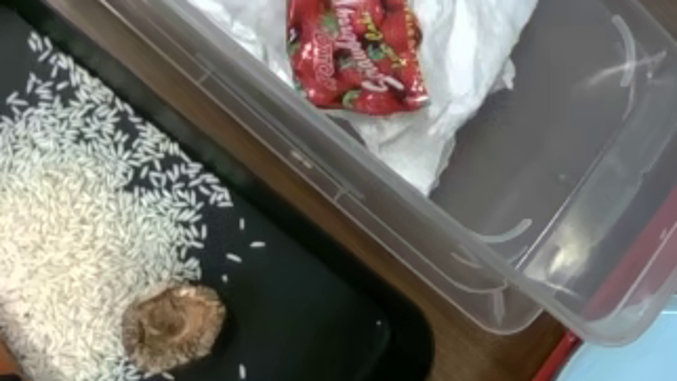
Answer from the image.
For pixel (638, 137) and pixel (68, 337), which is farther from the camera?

pixel (638, 137)

